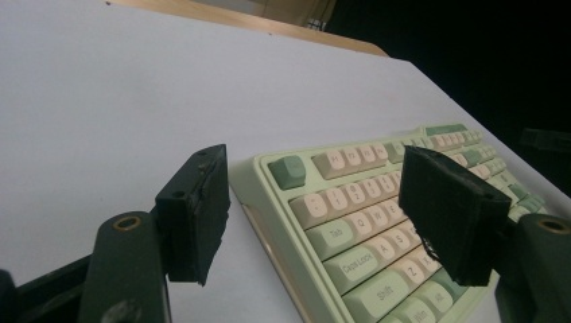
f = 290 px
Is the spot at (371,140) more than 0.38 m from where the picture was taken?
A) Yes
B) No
B
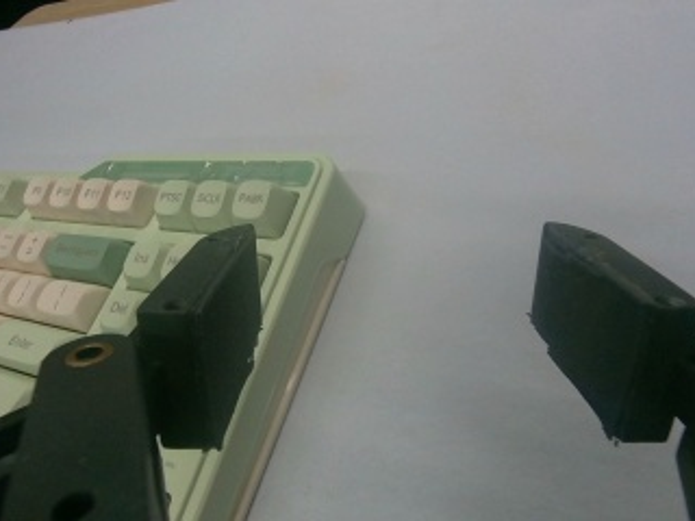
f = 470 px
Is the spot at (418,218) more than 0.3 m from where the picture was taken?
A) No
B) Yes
A
